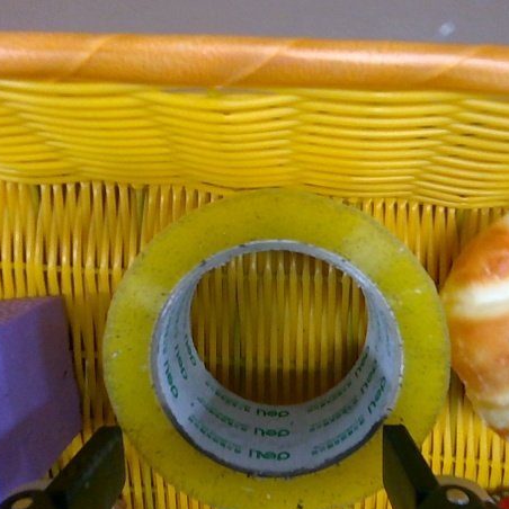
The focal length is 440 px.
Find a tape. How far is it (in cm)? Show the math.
Location: (252, 458)
Opposite edges: (165, 479), (384, 228)
Size in the image = √((384 - 165)² + (479 - 228)²) = 333 px
Actual size ≈ 11.2 cm
Depth = focal length · actual size / size in the image = 440 · 11.2 / 333 = 14.8 cm
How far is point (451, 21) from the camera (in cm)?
17.3
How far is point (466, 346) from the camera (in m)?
0.158
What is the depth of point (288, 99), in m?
0.115
